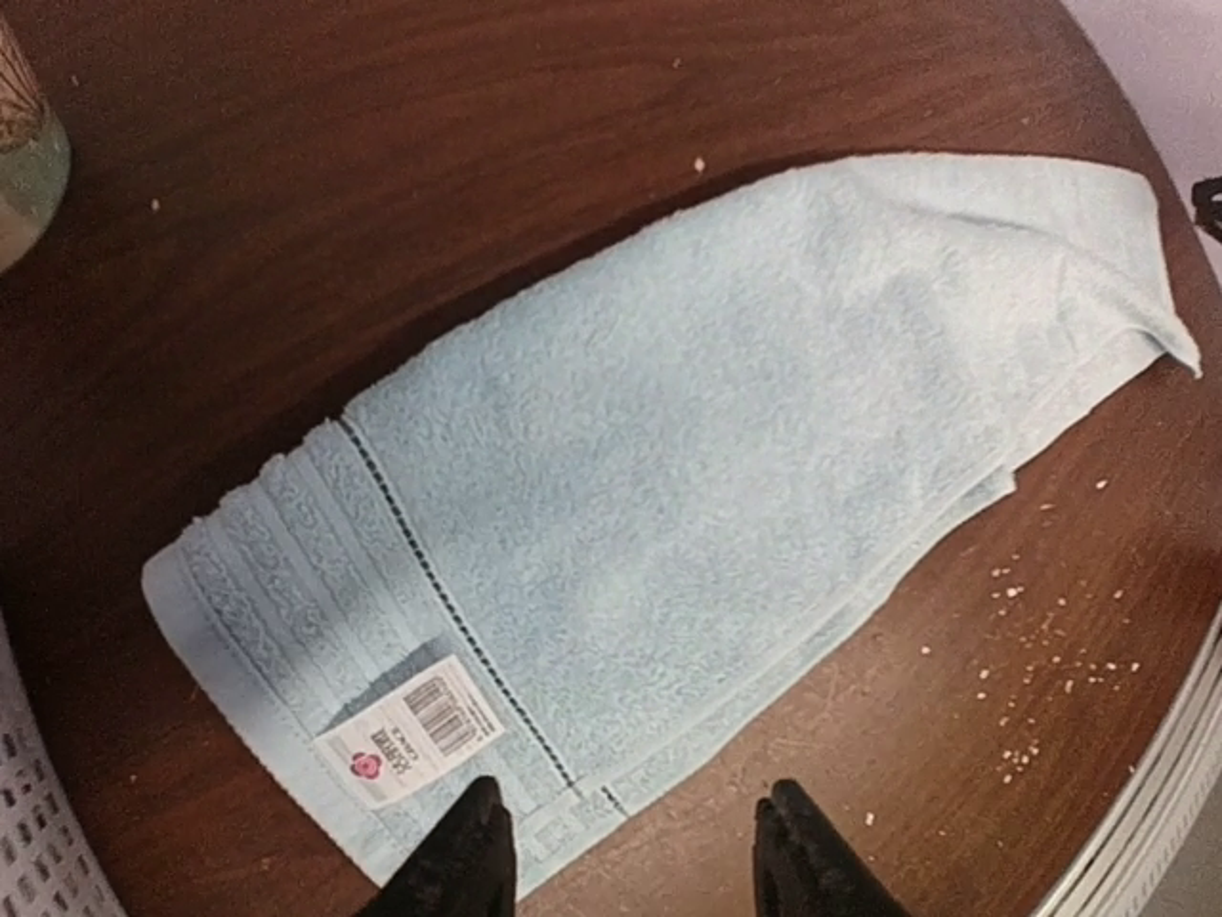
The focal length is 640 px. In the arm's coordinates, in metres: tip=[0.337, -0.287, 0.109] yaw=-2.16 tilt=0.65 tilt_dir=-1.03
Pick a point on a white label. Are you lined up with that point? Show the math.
White label: pixel (434, 721)
Where the gripper would land if lowered straight down: (531, 700)
Offset right in the picture: about -0.030 m
Offset up in the picture: about -0.006 m
Picture right, in the arm's axes = (cos(yaw), sin(yaw)) = (cos(-2.16), sin(-2.16)) = (-0.556, -0.831)
Picture up, in the arm's axes = (-sin(yaw), cos(yaw)) = (0.831, -0.556)
Move = offset right * picture right + offset up * picture up = -0.030 * (-0.556, -0.831) + (-0.006) * (0.831, -0.556) = (0.012, 0.028) m
Target = tip + move = (0.337, -0.287) + (0.012, 0.028) = (0.349, -0.259) m
Distance to move = sqrt(0.012^2 + 0.028^2) = 0.030 m
Lined up (within 0.02 m)? 0.030 >= 0.02, so no
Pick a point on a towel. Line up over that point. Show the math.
Towel: pixel (575, 543)
Where the gripper would land if lowered straight down: (531, 700)
Offset right in the picture: about 0.012 m
Offset up in the picture: about 0.049 m
Picture right, in the arm's axes = (cos(yaw), sin(yaw)) = (cos(-2.16), sin(-2.16)) = (-0.556, -0.831)
Picture up, in the arm's axes = (-sin(yaw), cos(yaw)) = (0.831, -0.556)
Move = offset right * picture right + offset up * picture up = 0.012 * (-0.556, -0.831) + 0.049 * (0.831, -0.556) = (0.034, -0.037) m
Target = tip + move = (0.337, -0.287) + (0.034, -0.037) = (0.371, -0.324) m
Distance to move = sqrt(0.034^2 + (-0.037)^2) = 0.050 m
Lined up before moving (within 0.02 m)? 0.050 >= 0.02, so no
